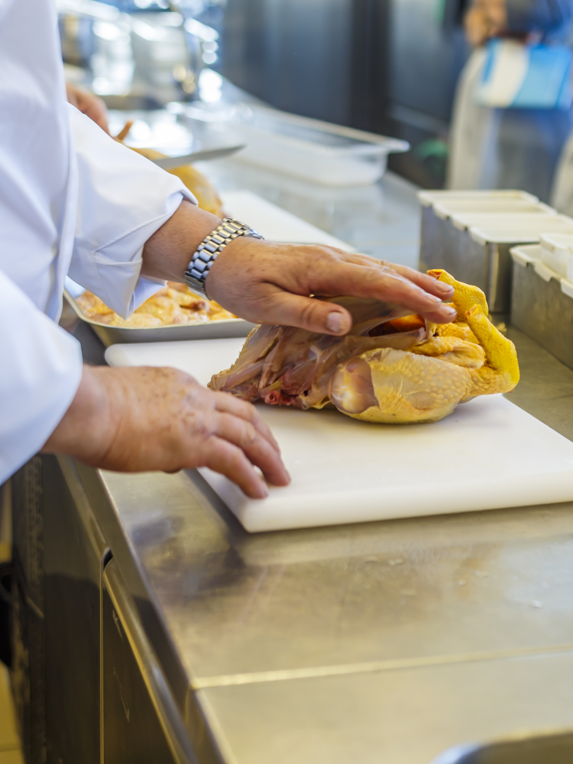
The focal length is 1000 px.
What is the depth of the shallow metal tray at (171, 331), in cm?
124.8
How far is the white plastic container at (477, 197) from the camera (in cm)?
178.5
